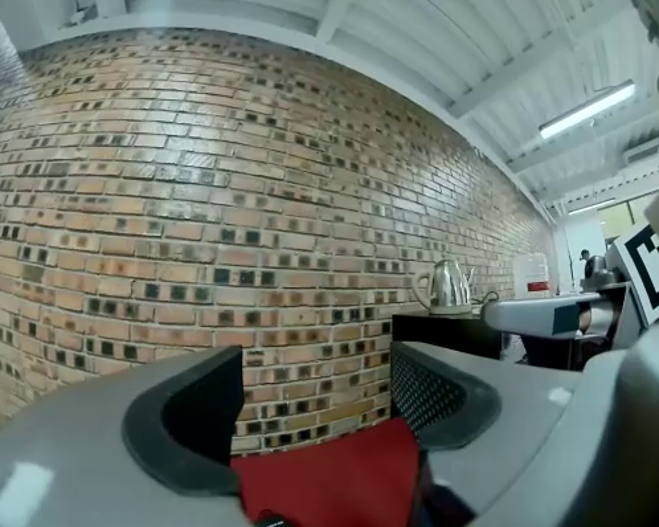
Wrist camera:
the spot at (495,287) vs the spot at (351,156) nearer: The spot at (351,156)
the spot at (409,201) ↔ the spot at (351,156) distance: 36.2 centimeters
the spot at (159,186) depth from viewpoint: 45.8 centimeters
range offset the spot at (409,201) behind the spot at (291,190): 27.6 centimeters
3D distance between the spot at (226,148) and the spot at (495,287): 187.1 centimeters
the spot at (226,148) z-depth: 56.6 centimeters
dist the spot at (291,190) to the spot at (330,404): 75.8 centimeters
